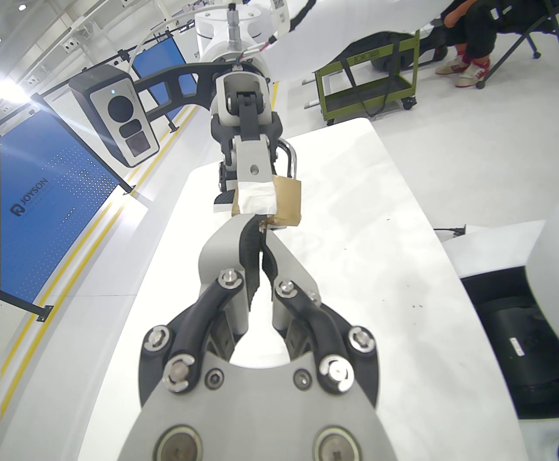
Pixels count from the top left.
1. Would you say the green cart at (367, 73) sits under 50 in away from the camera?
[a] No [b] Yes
[a] No
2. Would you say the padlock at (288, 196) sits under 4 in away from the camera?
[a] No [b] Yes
[a] No
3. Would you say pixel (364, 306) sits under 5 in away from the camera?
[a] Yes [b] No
[b] No
